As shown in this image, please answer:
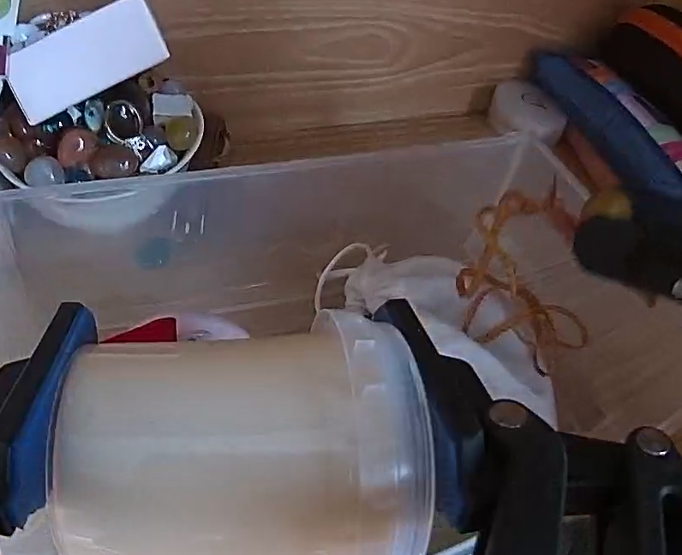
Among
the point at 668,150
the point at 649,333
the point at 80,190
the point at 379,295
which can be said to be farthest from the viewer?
the point at 668,150

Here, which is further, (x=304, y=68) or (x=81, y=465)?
(x=304, y=68)

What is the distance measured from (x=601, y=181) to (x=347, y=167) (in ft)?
0.819

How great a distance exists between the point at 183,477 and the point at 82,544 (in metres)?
0.025

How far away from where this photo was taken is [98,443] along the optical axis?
7.7cm

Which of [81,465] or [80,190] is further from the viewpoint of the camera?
[80,190]

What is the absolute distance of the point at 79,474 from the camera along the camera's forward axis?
7.4 centimetres

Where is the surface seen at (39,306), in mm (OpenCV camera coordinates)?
(-139, 18, 218)

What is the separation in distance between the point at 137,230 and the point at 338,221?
0.090 m

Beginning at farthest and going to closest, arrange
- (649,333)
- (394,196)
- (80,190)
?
1. (649,333)
2. (394,196)
3. (80,190)

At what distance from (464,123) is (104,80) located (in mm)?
283

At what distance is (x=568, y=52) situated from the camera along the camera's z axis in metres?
0.396

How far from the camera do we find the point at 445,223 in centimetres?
27.7

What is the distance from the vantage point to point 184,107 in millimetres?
241

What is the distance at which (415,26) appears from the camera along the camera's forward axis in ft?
1.062

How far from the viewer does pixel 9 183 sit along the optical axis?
0.677ft

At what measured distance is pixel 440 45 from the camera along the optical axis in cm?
34.3

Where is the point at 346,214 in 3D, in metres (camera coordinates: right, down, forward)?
(0.003, -0.028, 0.239)

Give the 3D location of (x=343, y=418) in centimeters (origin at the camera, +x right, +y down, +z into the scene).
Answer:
(0.1, 2.3, 8.4)

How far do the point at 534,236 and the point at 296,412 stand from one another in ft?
0.710

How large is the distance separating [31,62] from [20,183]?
0.054m

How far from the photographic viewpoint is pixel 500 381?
18.7 centimetres

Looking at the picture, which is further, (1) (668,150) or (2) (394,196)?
(1) (668,150)
